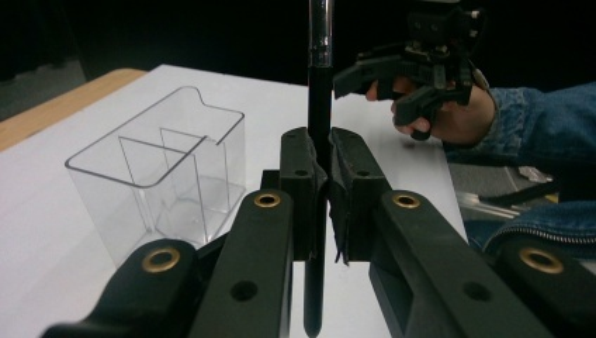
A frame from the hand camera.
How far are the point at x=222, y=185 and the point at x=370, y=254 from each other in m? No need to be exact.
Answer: ~0.19 meters
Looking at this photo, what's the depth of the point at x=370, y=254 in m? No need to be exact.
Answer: ~0.09 meters
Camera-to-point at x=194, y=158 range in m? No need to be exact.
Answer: ~0.20 meters
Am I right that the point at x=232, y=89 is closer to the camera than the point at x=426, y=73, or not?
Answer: No
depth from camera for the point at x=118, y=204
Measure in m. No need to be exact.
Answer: ~0.18 meters
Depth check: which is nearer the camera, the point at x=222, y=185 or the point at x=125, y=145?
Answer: The point at x=125, y=145
